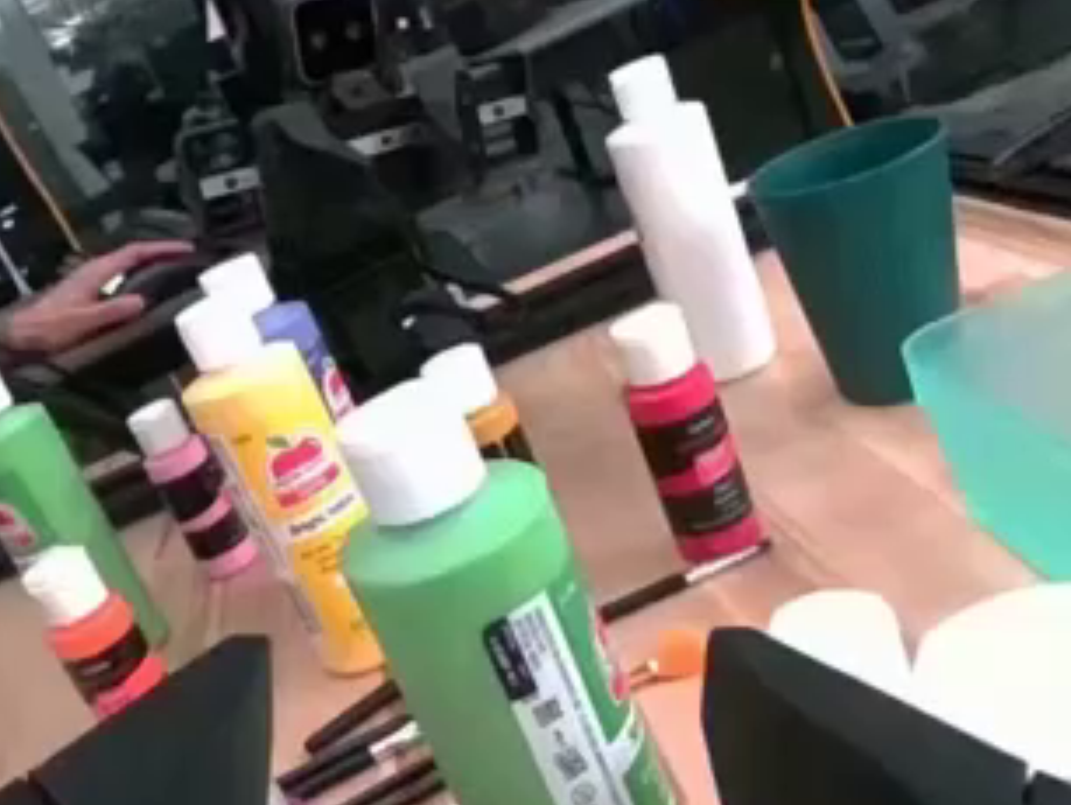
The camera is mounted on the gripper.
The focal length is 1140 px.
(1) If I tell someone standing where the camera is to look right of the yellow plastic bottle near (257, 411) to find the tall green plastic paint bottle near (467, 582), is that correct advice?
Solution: yes
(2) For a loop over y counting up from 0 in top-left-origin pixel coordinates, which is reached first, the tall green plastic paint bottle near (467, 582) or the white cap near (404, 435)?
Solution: the white cap
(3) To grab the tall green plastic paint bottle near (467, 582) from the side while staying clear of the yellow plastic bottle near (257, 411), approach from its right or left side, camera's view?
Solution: right
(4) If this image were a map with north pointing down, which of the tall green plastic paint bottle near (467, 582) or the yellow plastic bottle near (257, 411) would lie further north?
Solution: the tall green plastic paint bottle
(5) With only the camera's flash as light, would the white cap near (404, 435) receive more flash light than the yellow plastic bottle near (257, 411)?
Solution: yes
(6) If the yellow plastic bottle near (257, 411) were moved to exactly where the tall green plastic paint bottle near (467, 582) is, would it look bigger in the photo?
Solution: yes
